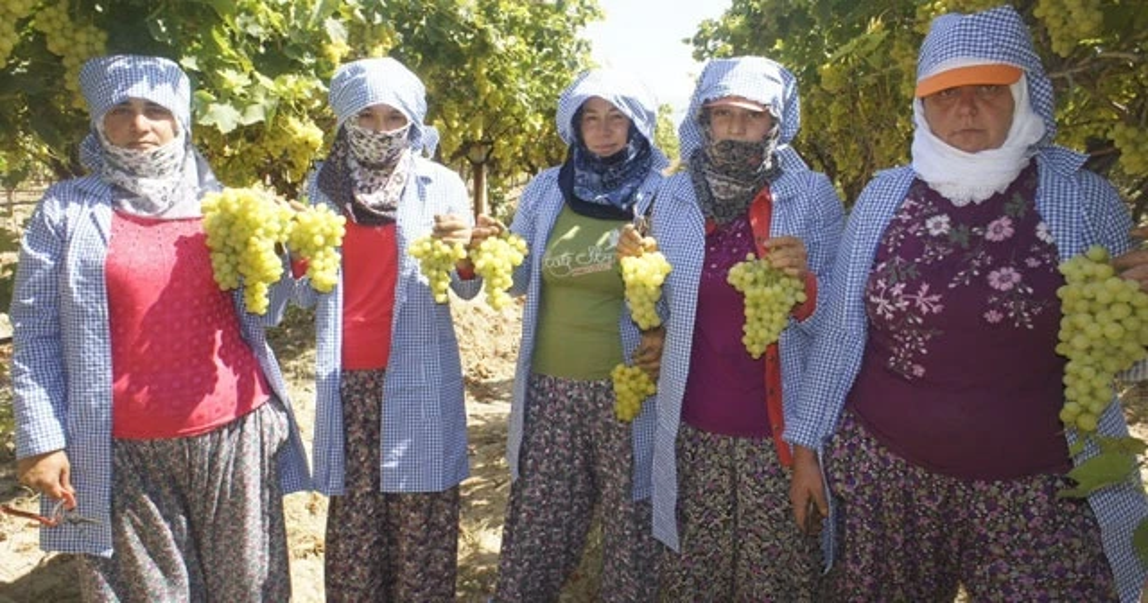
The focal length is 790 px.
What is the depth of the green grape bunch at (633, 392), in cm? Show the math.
Edge pixels: (629, 363), (629, 422)
Real size ≈ 19.3 cm
Size in pixels = 422 - 363 = 59 px
Depth = focal length · real size / size in pixels = 790 · 19.3 / 59 = 258.4 cm
